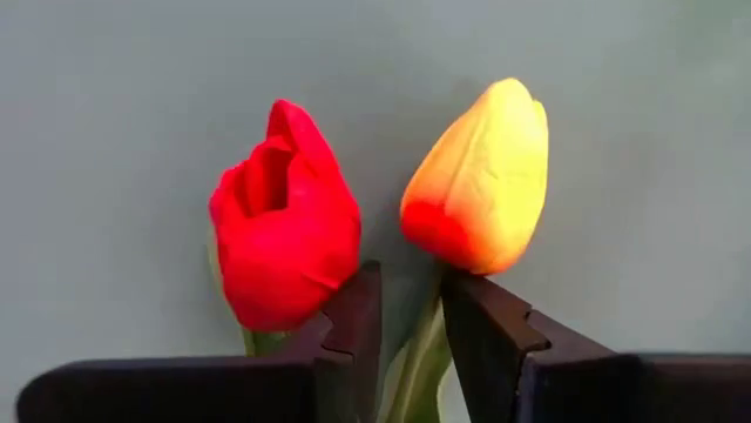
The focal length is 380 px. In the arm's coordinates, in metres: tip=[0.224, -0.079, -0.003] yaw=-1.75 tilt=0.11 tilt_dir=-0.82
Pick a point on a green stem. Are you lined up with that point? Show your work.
Green stem: pixel (417, 354)
Spot straight below the gripper: (417, 270)
Offset right in the picture ≈ -0.001 m
Offset up in the picture ≈ -0.025 m
Picture right, in the arm's axes = (cos(yaw), sin(yaw)) = (cos(-1.75), sin(-1.75)) = (-0.178, -0.984)
Picture up, in the arm's axes = (-sin(yaw), cos(yaw)) = (0.984, -0.178)
Move = offset right × picture right + offset up × picture up = -0.001 × (-0.178, -0.984) + (-0.025) × (0.984, -0.178) = (-0.024, 0.005) m
New position = tip + move = (0.224, -0.079) + (-0.024, 0.005) = (0.200, -0.074) m
Length of the move = √((-0.024)² + 0.005²) = 0.025 m
Lined up (within 0.02 m)? 0.025 ≥ 0.02, so no
